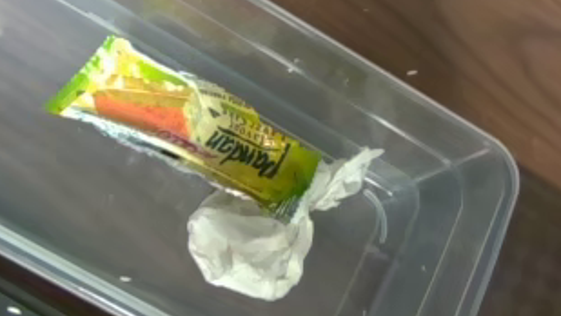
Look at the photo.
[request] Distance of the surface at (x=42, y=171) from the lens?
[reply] Approx. 30.8 centimeters
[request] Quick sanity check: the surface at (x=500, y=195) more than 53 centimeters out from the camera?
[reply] No
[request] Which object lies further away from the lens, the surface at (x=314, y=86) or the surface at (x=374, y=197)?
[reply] The surface at (x=374, y=197)
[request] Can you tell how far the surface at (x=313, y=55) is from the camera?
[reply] Approx. 26.1 centimeters
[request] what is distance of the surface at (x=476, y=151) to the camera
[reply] Approx. 25.7 centimeters
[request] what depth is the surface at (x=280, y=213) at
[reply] Approx. 29.0 centimeters
